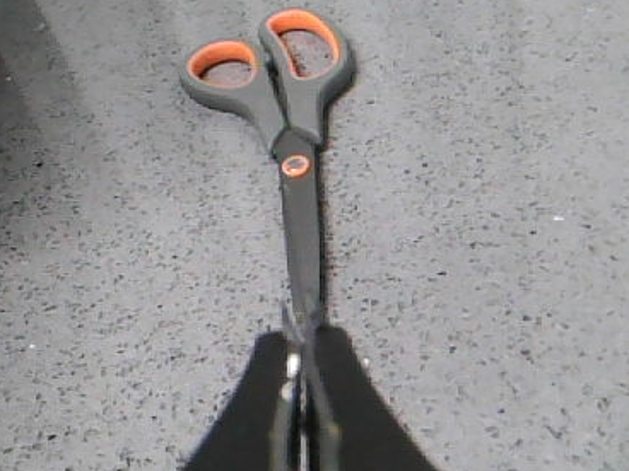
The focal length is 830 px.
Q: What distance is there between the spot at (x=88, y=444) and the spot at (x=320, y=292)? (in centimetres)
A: 8.7 centimetres
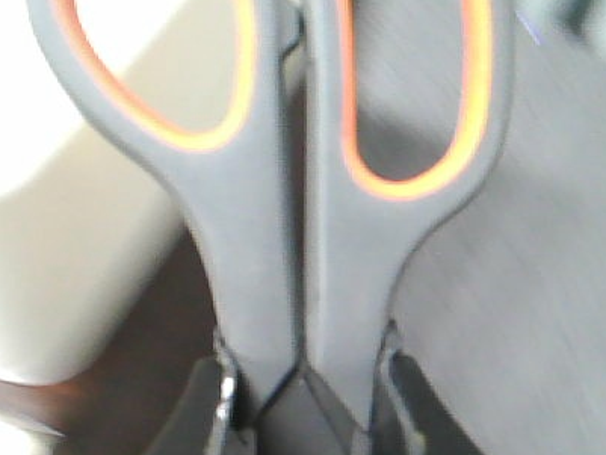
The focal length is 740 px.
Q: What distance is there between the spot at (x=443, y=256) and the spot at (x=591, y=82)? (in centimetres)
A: 22.8 centimetres
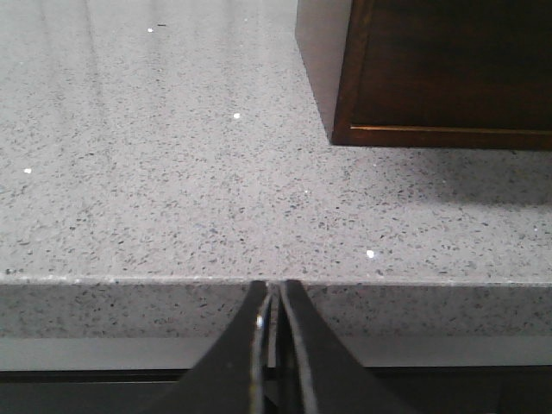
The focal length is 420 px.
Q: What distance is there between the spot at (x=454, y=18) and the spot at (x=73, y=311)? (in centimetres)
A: 24.6 centimetres
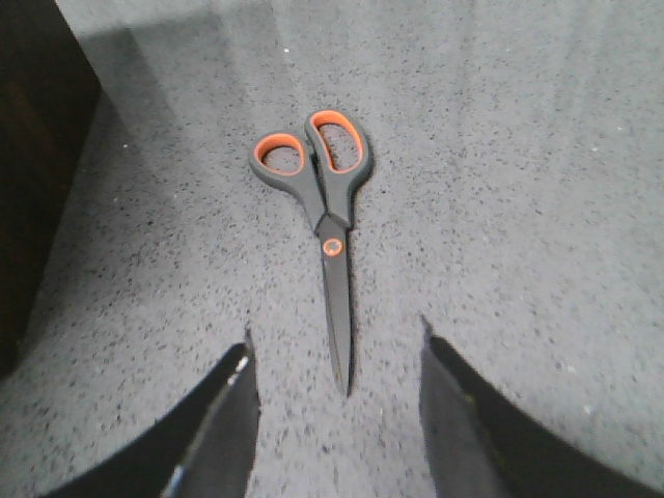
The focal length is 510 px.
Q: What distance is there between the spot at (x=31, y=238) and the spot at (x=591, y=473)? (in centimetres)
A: 31.2 centimetres
